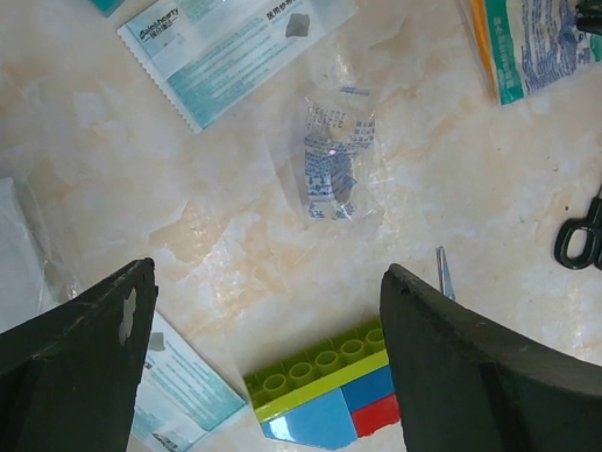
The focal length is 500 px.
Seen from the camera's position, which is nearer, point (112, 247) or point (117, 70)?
point (117, 70)

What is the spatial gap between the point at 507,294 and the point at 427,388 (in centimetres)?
25.0

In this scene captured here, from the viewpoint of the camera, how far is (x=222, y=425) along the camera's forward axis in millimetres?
294

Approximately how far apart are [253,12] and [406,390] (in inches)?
7.39

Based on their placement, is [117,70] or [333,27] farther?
[333,27]

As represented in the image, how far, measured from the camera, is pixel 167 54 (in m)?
0.231

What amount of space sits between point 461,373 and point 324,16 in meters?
0.206

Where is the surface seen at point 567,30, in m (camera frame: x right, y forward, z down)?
(0.148, 0.287, -0.109)

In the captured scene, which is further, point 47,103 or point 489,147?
point 489,147

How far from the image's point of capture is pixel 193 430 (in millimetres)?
289

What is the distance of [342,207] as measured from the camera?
25.4cm

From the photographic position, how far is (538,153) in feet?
1.023

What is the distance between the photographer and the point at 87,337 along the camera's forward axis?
0.303 feet

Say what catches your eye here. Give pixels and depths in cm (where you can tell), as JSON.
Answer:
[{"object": "small clear bag", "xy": [334, 160]}, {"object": "toy block", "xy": [326, 387], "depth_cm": 27.4}, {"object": "white-teal sachet", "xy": [239, 20], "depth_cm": 23.6}]

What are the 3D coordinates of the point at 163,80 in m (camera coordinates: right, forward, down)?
(-0.066, 0.234, -0.069)

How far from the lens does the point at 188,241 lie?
0.855 ft

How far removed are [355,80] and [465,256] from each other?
0.129 meters

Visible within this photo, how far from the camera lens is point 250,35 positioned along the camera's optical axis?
240mm
